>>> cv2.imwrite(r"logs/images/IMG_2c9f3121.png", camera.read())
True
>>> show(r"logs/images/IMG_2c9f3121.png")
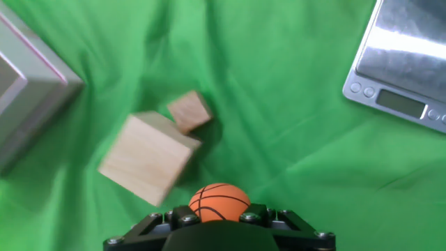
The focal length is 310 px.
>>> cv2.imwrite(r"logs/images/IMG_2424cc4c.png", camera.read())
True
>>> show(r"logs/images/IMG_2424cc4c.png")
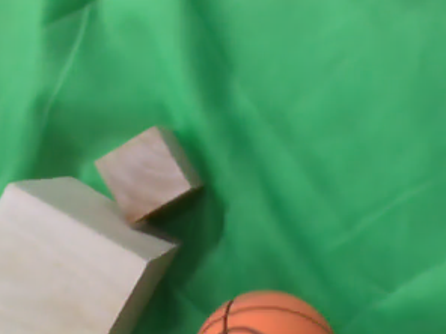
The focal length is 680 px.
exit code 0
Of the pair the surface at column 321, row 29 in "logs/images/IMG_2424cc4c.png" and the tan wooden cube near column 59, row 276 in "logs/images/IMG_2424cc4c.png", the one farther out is the surface at column 321, row 29 in "logs/images/IMG_2424cc4c.png".
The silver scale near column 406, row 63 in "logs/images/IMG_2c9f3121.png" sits 282 mm from the camera.
